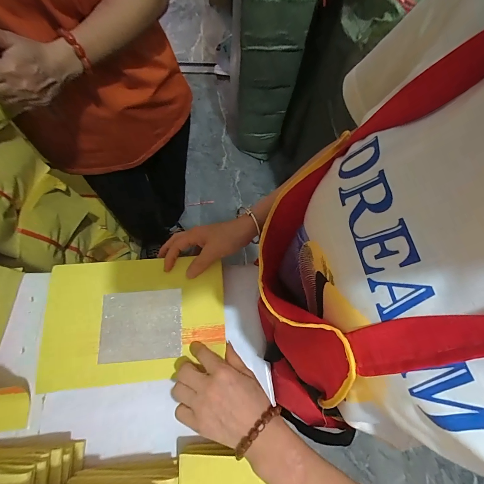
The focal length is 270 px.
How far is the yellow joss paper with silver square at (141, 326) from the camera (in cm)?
36.5
